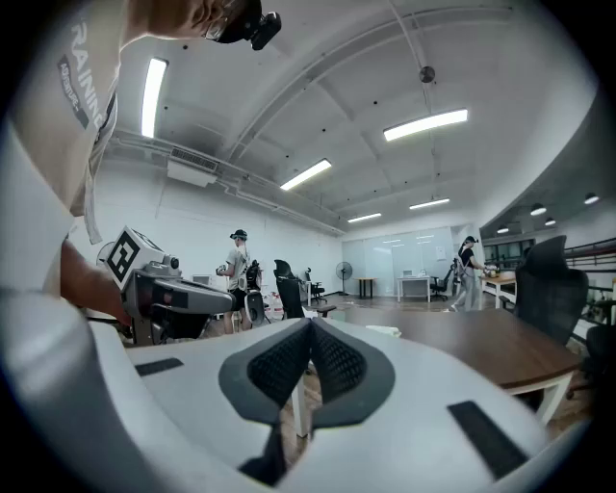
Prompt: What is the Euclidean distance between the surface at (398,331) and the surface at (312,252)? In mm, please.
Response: ~4837mm.

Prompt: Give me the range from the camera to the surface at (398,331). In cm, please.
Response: ~55.5cm.

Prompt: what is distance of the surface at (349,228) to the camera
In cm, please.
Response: ~661.2cm.

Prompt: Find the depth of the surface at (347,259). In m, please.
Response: ~6.465m.

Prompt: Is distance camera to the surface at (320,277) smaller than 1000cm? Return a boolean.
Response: True

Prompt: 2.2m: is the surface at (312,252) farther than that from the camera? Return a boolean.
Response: True

